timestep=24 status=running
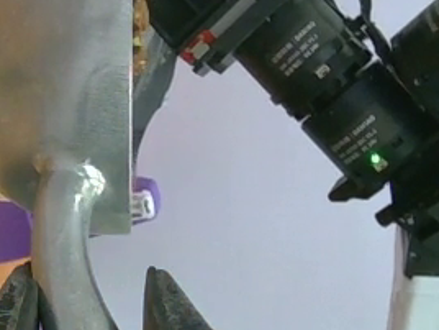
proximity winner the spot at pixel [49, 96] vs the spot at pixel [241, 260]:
the spot at pixel [49, 96]
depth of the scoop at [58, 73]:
154 millimetres
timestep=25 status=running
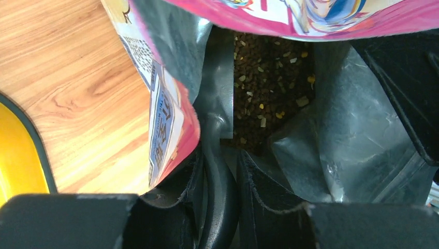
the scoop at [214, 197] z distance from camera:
107 millimetres
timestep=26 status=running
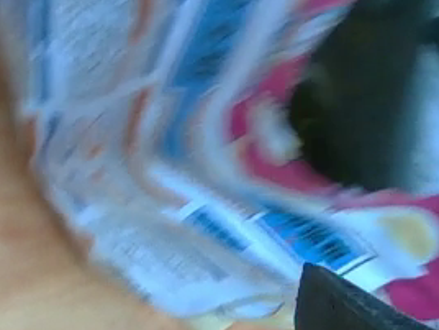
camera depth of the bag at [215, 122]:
272 millimetres
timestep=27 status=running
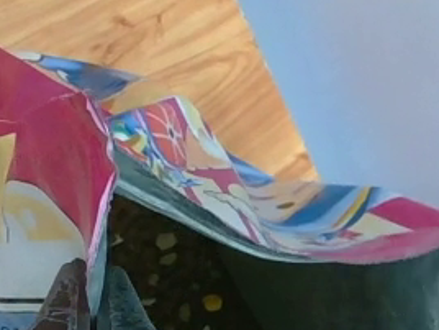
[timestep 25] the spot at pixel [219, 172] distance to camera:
117 millimetres
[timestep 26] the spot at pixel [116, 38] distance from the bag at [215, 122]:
120 millimetres
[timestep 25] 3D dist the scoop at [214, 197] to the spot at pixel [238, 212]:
13 millimetres
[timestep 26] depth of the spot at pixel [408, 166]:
367 millimetres
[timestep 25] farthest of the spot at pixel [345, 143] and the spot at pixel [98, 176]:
the spot at pixel [98, 176]
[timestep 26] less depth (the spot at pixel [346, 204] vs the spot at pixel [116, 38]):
the spot at pixel [346, 204]
